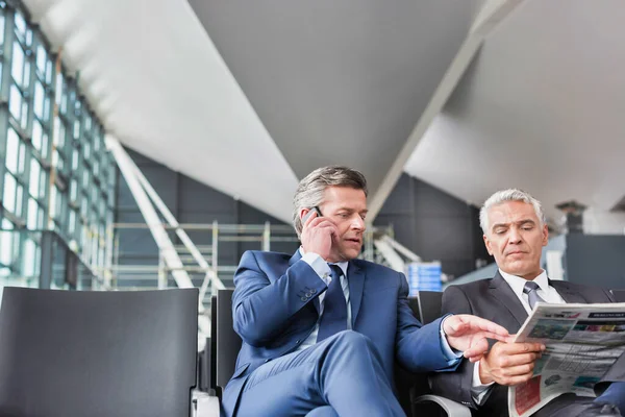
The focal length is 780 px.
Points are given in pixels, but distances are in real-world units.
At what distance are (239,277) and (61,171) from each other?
41.2ft

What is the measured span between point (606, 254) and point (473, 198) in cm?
1268

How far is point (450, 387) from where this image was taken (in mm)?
2488

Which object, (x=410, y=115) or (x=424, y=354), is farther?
(x=410, y=115)

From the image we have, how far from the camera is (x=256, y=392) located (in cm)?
231

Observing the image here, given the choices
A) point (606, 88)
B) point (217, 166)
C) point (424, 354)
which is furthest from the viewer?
point (217, 166)

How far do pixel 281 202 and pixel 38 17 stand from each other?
23.1 feet

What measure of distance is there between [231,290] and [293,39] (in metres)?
7.04

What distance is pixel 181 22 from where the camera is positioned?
33.4ft

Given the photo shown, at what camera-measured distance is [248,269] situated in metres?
2.67

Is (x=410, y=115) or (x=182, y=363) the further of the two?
(x=410, y=115)

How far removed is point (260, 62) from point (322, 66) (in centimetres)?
80

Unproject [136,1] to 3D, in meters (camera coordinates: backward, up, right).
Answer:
(-11.05, 2.92, -2.48)

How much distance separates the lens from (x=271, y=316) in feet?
7.79

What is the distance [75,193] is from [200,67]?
5820 mm

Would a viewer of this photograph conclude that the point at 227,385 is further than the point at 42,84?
No

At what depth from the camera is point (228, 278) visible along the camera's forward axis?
20.6 metres

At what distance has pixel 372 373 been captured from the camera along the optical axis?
2.00 m

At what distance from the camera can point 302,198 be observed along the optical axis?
2.72 m

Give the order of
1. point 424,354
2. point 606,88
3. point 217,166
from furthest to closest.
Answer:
1. point 217,166
2. point 606,88
3. point 424,354

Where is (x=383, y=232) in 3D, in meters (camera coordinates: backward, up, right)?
(-20.34, -0.64, 1.86)

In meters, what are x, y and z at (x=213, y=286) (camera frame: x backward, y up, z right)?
(-17.78, -1.76, -2.26)

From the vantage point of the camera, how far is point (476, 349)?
228 centimetres
